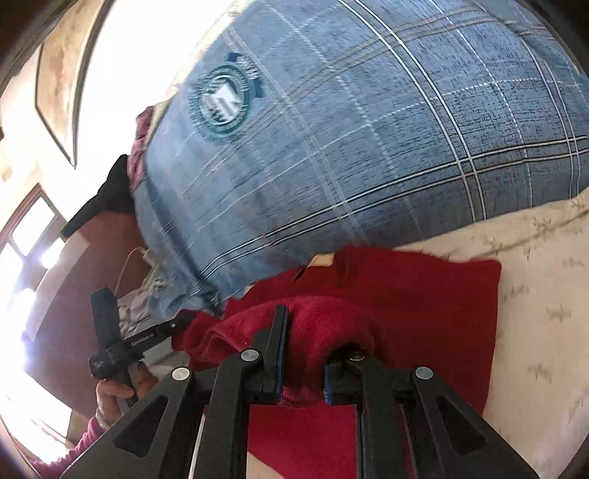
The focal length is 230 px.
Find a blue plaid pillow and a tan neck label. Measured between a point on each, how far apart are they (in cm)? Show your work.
Blue plaid pillow: at (350, 147), depth ~ 22.9 cm
Tan neck label: at (324, 259), depth ~ 30.6 cm
Gap across the image ~ 12.9 cm
Depth gap = 30.6 - 22.9 = 7.7 cm
Straight-line distance = sqrt(gap across the image**2 + depth gap**2) = sqrt(12.9**2 + 7.7**2) = 15.0 cm
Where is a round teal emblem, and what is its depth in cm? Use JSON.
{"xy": [221, 101], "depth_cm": 27.4}
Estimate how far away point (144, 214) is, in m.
0.534
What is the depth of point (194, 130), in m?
0.324
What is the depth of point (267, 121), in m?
0.261
